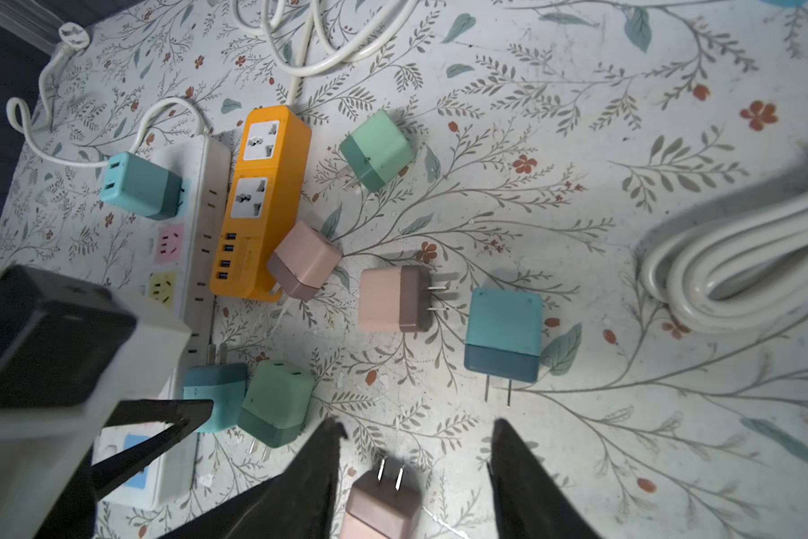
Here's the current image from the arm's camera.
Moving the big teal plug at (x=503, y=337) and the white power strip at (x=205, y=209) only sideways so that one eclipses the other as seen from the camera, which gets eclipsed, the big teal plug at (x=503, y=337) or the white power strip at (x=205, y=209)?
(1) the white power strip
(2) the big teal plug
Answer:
1
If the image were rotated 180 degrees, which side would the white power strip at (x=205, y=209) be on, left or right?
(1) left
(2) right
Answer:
2
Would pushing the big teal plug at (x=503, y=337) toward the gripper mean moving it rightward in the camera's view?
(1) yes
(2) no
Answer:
2
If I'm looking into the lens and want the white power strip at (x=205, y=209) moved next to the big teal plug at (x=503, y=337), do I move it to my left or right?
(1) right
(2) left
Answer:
2
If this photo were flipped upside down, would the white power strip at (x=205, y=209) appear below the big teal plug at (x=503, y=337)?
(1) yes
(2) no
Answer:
1
